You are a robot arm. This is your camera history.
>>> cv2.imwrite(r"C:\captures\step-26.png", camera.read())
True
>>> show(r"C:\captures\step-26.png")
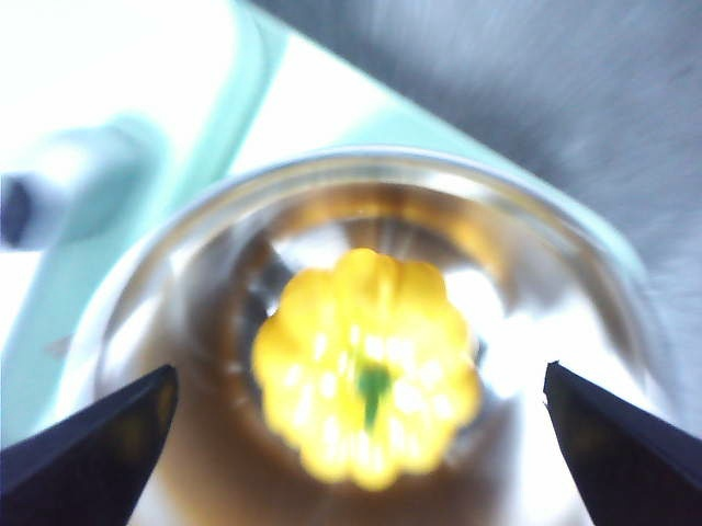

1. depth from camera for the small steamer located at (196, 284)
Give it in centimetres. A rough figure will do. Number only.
18
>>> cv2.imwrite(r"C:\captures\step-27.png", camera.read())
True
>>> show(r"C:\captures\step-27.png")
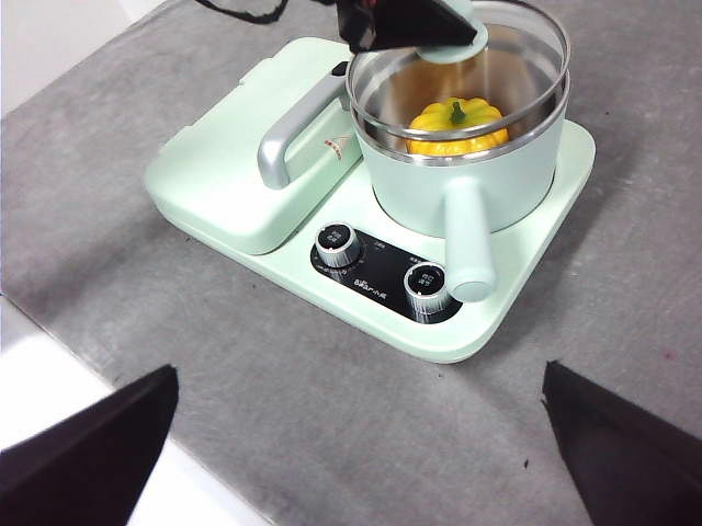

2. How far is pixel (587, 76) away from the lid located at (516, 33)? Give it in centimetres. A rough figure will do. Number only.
23
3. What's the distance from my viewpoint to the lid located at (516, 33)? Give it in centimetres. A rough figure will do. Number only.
37
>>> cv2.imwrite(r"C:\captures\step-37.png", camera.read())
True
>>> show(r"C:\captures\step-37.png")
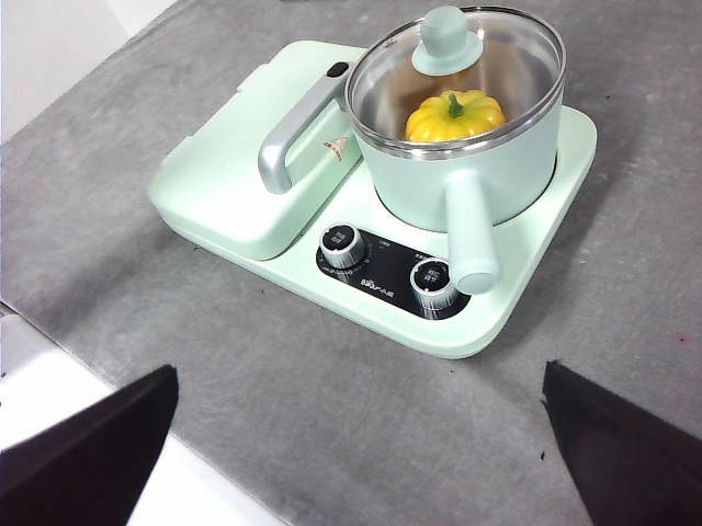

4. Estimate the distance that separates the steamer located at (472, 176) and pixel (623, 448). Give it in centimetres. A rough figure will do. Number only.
26
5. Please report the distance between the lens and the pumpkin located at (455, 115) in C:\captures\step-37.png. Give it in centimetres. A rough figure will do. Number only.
39
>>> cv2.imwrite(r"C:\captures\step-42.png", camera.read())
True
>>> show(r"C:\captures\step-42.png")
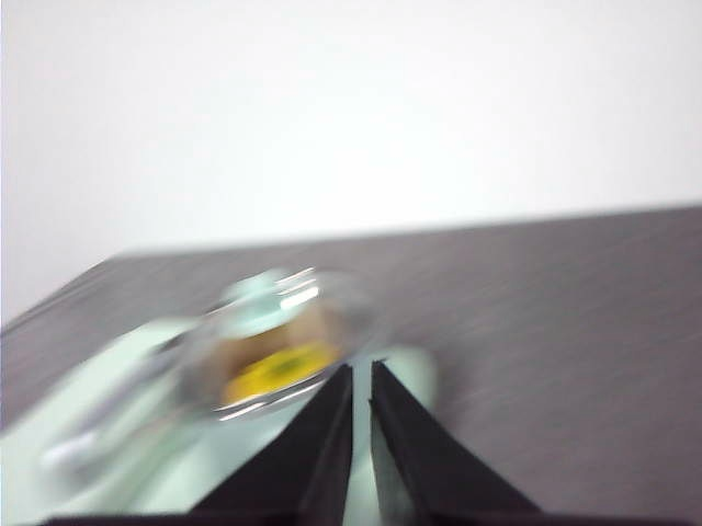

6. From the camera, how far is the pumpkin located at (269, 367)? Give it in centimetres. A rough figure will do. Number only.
40
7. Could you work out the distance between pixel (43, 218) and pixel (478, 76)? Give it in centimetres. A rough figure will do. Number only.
99
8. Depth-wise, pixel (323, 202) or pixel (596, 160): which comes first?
pixel (596, 160)
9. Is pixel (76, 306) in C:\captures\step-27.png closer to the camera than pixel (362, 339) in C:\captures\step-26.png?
No.
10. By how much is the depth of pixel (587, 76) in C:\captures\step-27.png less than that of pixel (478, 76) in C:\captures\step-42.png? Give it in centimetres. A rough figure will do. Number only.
12
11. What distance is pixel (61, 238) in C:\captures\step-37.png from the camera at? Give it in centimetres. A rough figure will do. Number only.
60
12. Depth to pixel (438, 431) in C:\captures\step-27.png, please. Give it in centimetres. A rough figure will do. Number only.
36
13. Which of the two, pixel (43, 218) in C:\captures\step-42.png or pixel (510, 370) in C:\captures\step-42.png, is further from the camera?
pixel (43, 218) in C:\captures\step-42.png
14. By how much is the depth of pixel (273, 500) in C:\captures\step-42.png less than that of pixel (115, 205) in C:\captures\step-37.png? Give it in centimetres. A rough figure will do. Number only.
54
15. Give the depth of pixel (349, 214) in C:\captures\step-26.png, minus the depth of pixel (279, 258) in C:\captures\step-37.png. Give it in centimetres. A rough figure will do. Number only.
-24
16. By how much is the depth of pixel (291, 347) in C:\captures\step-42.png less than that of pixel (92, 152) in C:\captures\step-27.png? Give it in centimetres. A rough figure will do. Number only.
25
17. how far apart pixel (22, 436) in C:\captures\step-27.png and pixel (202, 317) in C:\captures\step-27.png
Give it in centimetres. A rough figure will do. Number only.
18
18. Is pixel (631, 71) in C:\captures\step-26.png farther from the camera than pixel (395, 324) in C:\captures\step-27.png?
No.
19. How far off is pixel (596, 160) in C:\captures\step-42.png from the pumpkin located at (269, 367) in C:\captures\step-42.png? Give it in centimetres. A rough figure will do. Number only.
53
